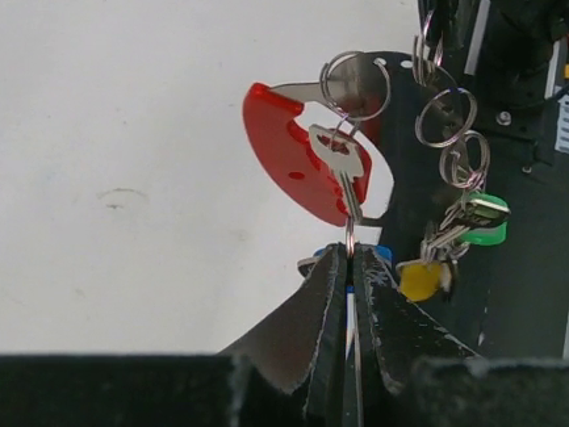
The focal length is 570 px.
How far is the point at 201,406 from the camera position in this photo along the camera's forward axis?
0.110 ft

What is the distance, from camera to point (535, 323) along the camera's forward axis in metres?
0.442

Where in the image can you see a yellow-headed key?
(421, 281)

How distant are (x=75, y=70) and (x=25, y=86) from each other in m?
0.049

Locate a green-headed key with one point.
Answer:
(485, 221)

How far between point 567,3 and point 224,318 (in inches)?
14.86

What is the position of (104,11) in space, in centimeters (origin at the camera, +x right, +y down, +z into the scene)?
(-18.6, -21.3, 61.5)

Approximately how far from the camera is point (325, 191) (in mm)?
235

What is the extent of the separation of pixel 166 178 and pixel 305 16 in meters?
0.221

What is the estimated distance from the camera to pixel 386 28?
57.0 cm

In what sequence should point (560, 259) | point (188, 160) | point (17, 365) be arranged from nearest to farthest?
point (17, 365), point (560, 259), point (188, 160)

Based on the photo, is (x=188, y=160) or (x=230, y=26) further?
(x=230, y=26)

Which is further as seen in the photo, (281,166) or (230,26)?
(230,26)

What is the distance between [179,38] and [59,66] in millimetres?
120

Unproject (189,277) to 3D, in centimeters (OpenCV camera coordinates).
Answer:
(-7.7, 5.3, 49.5)

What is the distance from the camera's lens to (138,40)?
0.596m

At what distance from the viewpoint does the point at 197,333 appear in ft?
1.564

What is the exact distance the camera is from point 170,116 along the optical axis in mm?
557

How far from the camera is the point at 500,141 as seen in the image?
0.506 metres
